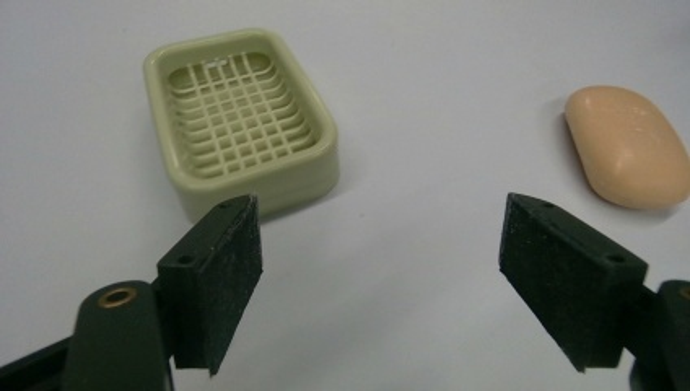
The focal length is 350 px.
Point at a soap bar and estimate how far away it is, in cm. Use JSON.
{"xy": [628, 144], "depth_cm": 19.2}
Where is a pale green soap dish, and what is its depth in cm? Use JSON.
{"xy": [244, 126], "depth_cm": 19.7}
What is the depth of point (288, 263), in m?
0.169
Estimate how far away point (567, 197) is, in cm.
19.8
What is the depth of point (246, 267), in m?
0.088
